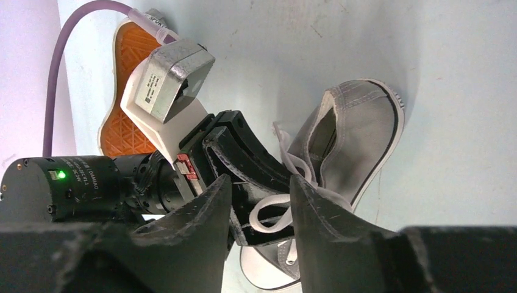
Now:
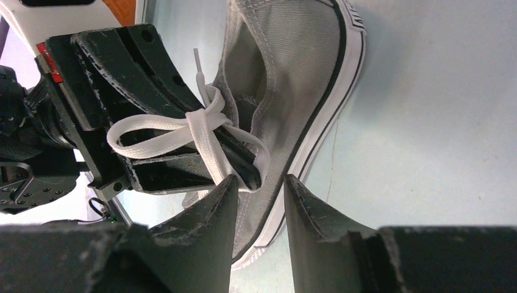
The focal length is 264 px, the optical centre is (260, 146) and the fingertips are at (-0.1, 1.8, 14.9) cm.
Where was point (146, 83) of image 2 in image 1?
[253, 165]
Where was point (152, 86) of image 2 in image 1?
[257, 166]
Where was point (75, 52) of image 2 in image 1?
[205, 154]
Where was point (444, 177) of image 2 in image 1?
[466, 201]
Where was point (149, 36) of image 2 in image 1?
[241, 123]
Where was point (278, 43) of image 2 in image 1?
[352, 125]
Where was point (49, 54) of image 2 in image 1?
[189, 161]
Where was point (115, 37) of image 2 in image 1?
[228, 134]
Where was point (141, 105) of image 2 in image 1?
[259, 185]
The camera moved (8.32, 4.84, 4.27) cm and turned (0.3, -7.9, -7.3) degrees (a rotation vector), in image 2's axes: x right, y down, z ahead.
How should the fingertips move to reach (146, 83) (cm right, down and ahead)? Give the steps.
In image 1: (253, 165)
Lens distortion: small
Without the rotation = (253, 165) rotated by (-0.3, 7.9, 7.3) degrees = (287, 168)
Parallax in x = 287 − 146 = 141 px
Pixels from centre = 287 − 260 = 27 px
Depth = (focal length × move right − pixels from centre × move ahead) / parallax = (264 × 8.32 − 27 × 4.27) / 141 = (2196.48 − 115.29) / 141 = 2081.19 / 141 = 14.8 cm
Right of the camera = (x − centre x) × depth / focal length = (146 − 260) × 14.8 / 264 = -6.4 cm
Down from the camera = (y − centre y) × depth / focal length = (83 − 146) × 14.8 / 264 = -3.5 cm
From the fingertips = (right, down, depth) − fingertips = (-6.4, -3.5, 14.8) − (-0.1, 1.8, 14.9) = (-6.3, -5.3, -0.1) cm
Between the fingers? no
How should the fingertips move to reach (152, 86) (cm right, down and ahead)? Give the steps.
In image 1: (257, 166)
Lens distortion: small
Without the rotation = (257, 166) rotated by (-0.3, 7.9, 7.3) degrees = (291, 169)
Parallax in x = 291 − 152 = 139 px
Pixels from centre = 291 − 260 = 31 px
Depth = (focal length × move right − pixels from centre × move ahead) / parallax = (264 × 8.32 − 31 × 4.27) / 139 = (2196.48 − 132.37) / 139 = 2064.11 / 139 = 14.8 cm
Right of the camera = (x − centre x) × depth / focal length = (152 − 260) × 14.8 / 264 = -6.1 cm
Down from the camera = (y − centre y) × depth / focal length = (86 − 146) × 14.8 / 264 = -3.4 cm
From the fingertips = (right, down, depth) − fingertips = (-6.1, -3.4, 14.8) − (-0.1, 1.8, 14.9) = (-6.0, -5.2, -0.1) cm
Between the fingers? no
